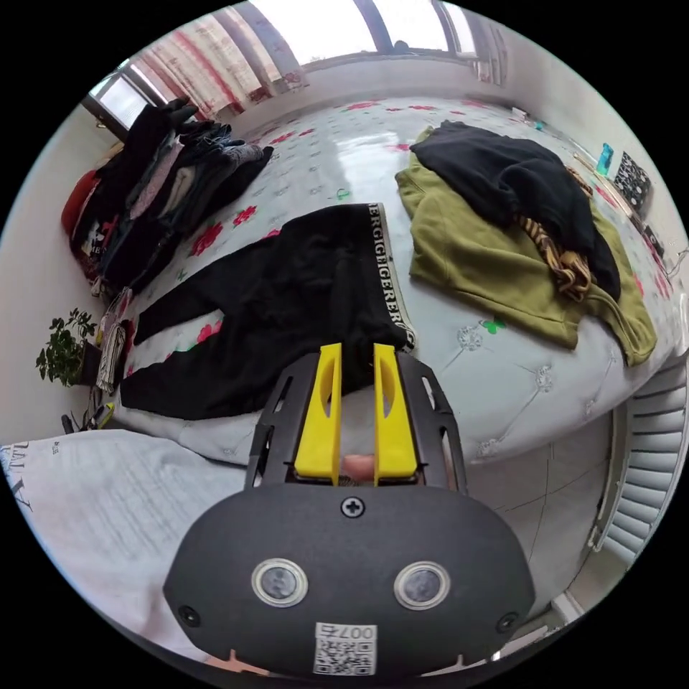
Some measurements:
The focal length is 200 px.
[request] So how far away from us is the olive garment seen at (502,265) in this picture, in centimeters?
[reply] Approximately 19.4 centimeters
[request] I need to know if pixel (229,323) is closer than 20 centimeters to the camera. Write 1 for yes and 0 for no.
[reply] 0
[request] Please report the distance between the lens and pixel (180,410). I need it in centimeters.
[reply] Approximately 28.6 centimeters
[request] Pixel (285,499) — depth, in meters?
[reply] Approximately 0.045 meters
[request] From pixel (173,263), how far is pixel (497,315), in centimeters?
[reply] Approximately 84.1 centimeters
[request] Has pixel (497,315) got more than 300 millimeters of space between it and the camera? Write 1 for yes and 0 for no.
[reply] 0
